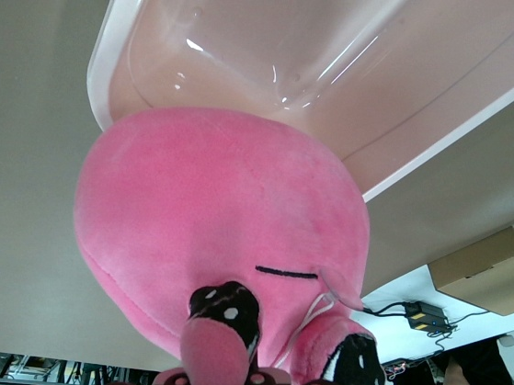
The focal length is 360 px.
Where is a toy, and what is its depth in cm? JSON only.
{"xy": [223, 207], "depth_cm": 18.9}
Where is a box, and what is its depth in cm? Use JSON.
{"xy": [495, 275], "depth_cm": 63.6}
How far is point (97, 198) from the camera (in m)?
0.194
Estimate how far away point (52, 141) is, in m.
0.419
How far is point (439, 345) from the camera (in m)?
1.163
